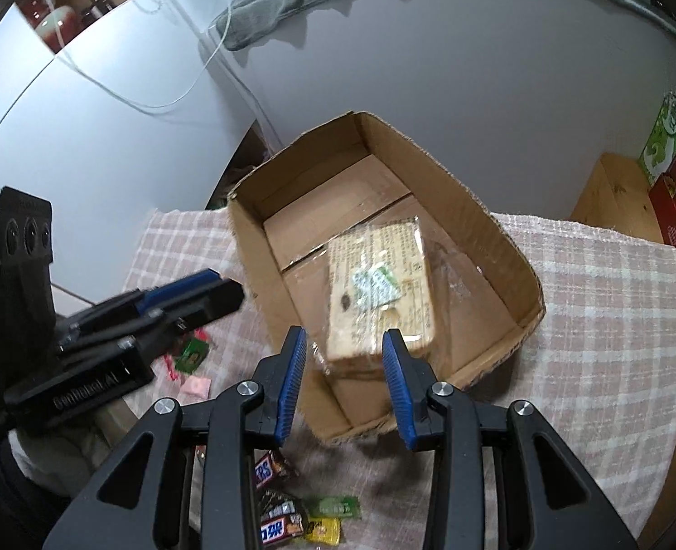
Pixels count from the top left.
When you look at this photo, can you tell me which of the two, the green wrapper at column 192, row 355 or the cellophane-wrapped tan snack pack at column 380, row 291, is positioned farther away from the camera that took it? The green wrapper.
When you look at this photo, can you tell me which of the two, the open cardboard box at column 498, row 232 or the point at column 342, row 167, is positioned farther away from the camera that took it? The point at column 342, row 167.
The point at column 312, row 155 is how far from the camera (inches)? 11.1 in.
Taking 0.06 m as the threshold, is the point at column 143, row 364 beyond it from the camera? Yes.
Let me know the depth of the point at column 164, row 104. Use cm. 42.4 cm.
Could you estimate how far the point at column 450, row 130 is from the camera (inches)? 22.9 in.
